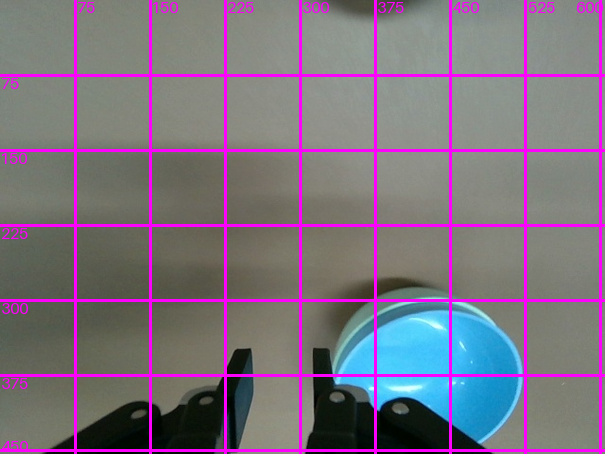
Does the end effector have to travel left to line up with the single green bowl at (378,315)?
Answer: no
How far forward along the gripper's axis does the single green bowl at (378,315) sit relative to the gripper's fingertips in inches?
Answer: The single green bowl at (378,315) is 3.8 inches ahead.
